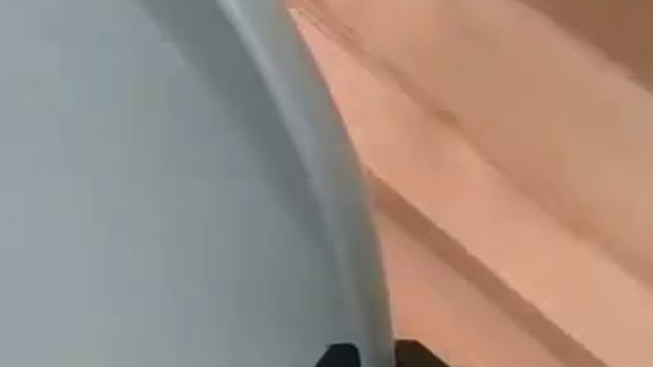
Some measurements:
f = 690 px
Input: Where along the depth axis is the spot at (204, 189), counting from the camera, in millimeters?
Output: The camera is 124 mm from the spot at (204, 189).
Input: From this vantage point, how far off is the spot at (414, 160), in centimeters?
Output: Depth: 27 cm.
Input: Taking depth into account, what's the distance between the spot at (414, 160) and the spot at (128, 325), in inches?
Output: I'd say 6 in.
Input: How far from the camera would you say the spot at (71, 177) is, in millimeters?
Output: I'd say 145 mm.
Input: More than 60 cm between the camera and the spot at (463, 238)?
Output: no
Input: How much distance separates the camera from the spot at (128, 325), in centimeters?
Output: 15 cm or so.
